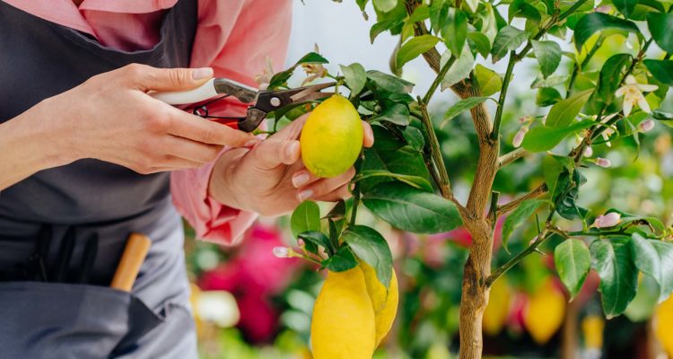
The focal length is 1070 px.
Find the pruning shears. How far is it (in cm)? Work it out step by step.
Pixel: (242, 95)
Edge pixels: (154, 97), (332, 93)
Size in pixels = √((332 − 154)² + (97 − 93)²) = 178 px
Physical size ≈ 15.1 cm
Depth = focal length × physical size / size in pixels = 1070 × 15.1 / 178 = 90.8 cm
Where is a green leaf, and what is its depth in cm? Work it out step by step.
Pixel: (412, 208)
Edge pixels: (362, 196), (460, 222)
Size in pixels = √((460 − 362)² + (222 − 196)²) = 101 px
Physical size ≈ 7.7 cm
Depth = focal length × physical size / size in pixels = 1070 × 7.7 / 101 = 81.6 cm
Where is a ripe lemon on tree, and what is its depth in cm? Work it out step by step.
Pixel: (331, 137)
Edge pixels: (321, 176), (342, 96)
Size in pixels = √((342 − 321)² + (176 − 96)²) = 83 px
Physical size ≈ 6.3 cm
Depth = focal length × physical size / size in pixels = 1070 × 6.3 / 83 = 81.2 cm
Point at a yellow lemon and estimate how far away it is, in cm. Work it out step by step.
Pixel: (381, 301)
Edge pixels: (371, 266), (385, 336)
Size in pixels = √((385 − 371)² + (336 − 266)²) = 71 px
Physical size ≈ 5.9 cm
Depth = focal length × physical size / size in pixels = 1070 × 5.9 / 71 = 88.9 cm
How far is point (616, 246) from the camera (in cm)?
78.9
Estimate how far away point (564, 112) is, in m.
0.86
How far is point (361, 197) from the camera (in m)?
0.86
